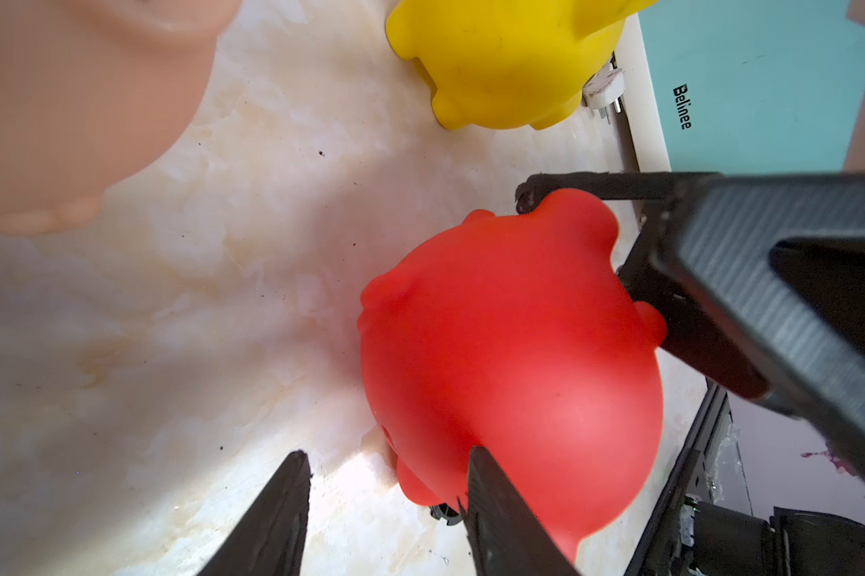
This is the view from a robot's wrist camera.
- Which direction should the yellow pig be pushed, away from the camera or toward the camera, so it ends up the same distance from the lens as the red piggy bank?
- toward the camera
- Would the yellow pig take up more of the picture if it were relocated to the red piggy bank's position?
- yes
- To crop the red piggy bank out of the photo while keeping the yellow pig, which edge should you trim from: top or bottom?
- bottom
